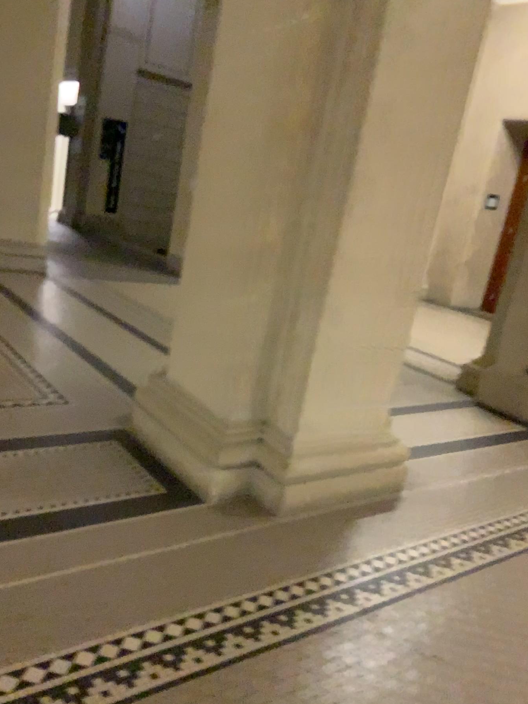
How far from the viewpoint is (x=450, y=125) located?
245cm

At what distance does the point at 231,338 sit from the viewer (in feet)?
7.99

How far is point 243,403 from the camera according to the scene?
8.15ft

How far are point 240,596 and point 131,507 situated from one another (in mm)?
583

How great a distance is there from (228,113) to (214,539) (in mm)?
1552

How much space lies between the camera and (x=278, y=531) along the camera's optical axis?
228 cm

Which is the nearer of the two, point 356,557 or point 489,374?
point 356,557

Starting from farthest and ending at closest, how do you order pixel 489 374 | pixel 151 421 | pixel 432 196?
pixel 489 374 → pixel 151 421 → pixel 432 196

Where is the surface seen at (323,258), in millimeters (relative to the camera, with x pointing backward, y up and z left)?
(-2300, 337, -214)

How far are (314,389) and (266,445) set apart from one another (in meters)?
0.29

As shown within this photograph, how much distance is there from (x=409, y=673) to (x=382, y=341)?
1.30 metres

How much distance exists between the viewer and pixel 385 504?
2649 mm

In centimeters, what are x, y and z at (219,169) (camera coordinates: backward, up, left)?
(-246, 70, 17)

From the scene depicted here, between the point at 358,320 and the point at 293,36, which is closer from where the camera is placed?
the point at 293,36

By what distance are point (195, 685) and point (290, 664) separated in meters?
0.26

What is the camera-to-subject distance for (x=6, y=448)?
248 cm

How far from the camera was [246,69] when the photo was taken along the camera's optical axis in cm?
231

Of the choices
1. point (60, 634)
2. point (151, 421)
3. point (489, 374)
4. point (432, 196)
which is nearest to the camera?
point (60, 634)

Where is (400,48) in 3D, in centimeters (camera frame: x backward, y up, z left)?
(-219, 104, -47)

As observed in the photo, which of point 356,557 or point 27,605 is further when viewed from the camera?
point 356,557

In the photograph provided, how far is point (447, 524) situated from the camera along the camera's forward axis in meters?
2.57

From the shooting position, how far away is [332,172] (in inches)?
88.2

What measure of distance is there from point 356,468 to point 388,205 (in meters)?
1.06
